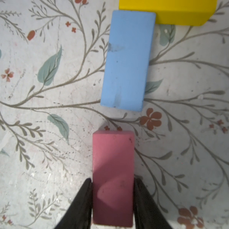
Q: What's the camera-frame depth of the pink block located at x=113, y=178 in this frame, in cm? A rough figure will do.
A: The distance between the lens and the pink block located at x=113, y=178 is 9cm.
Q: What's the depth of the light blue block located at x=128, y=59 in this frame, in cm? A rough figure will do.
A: The distance between the lens and the light blue block located at x=128, y=59 is 8cm.
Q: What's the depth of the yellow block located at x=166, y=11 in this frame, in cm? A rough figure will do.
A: The distance between the lens and the yellow block located at x=166, y=11 is 8cm.
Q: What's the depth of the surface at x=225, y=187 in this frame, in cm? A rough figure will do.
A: The distance between the lens and the surface at x=225, y=187 is 10cm.
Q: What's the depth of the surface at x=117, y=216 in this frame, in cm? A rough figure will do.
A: The distance between the lens and the surface at x=117, y=216 is 9cm.
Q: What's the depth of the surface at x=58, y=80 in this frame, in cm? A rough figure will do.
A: The distance between the lens and the surface at x=58, y=80 is 11cm.
